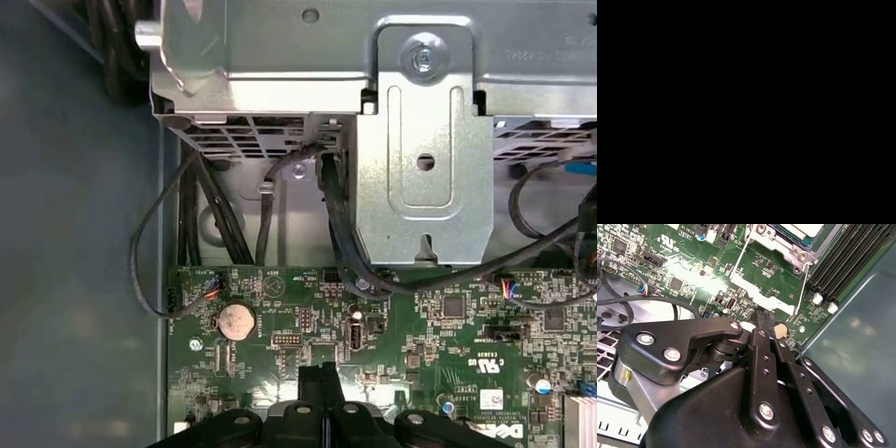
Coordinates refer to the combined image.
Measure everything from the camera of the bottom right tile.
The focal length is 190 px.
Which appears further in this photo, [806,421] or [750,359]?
[750,359]

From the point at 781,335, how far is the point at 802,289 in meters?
0.057

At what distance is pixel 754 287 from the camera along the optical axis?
14.1 cm

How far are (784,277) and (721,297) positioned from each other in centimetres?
6.9

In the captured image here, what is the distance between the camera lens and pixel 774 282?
191 mm

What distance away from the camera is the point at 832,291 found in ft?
0.635

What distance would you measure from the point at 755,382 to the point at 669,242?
162mm

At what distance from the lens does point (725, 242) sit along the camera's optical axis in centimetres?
15.5

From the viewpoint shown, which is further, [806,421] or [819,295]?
[819,295]

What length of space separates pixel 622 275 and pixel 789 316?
0.181m

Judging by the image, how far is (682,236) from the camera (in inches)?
6.65

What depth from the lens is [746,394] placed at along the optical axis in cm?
7.0

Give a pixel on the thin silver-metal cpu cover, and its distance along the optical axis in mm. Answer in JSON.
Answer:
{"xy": [781, 243], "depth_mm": 166}

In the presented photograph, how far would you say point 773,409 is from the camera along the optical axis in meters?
0.064

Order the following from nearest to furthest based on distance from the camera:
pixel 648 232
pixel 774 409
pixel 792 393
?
pixel 774 409
pixel 792 393
pixel 648 232

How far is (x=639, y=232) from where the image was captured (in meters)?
0.167

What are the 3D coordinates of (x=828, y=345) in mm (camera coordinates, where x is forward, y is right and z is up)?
(193, 87, -11)

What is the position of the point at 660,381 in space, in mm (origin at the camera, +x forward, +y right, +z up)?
(67, -31, -17)
